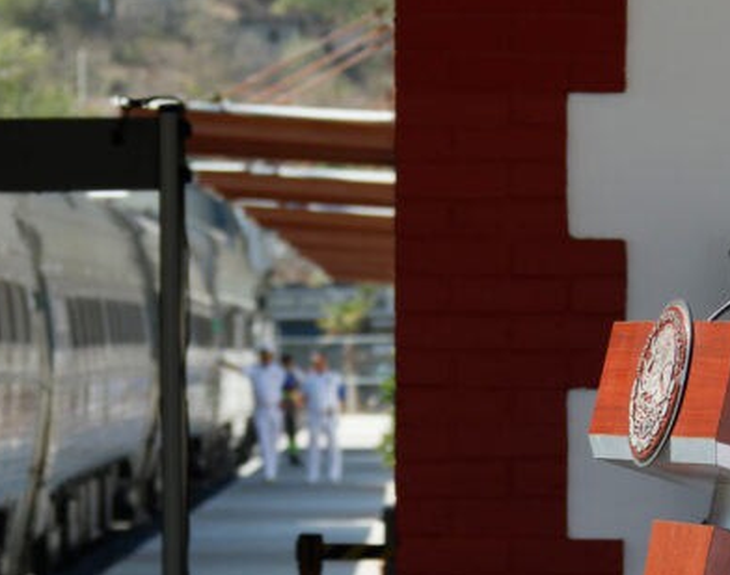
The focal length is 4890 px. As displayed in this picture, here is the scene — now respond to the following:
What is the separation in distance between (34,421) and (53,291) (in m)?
3.14

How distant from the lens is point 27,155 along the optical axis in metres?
15.2

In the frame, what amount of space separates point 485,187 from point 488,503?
2.72 ft

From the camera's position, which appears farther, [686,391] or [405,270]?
[405,270]

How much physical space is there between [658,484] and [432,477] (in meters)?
0.59

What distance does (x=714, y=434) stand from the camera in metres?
5.80

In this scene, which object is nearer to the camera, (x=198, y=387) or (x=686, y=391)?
(x=686, y=391)

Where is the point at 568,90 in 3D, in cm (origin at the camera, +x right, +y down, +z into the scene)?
(54, -52, 1283)

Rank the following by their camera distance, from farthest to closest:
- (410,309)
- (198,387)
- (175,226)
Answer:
(198,387), (175,226), (410,309)

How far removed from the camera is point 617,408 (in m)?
6.53

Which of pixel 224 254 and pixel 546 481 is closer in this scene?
pixel 546 481

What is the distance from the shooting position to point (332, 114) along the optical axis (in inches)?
1403

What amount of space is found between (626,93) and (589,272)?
48 cm

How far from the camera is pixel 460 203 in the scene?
41.9 feet

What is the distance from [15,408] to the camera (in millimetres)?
34723

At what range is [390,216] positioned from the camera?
177 feet

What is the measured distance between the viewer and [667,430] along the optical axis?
235 inches

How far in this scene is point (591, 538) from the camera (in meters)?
12.8

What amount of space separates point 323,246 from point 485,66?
62.2m

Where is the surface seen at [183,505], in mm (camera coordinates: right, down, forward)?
(-578, 694, 15600)

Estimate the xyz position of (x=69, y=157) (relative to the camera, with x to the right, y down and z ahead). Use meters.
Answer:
(-0.92, -0.40, 15.20)

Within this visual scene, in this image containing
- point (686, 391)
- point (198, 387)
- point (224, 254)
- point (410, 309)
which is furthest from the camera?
point (224, 254)

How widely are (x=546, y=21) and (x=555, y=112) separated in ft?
0.81
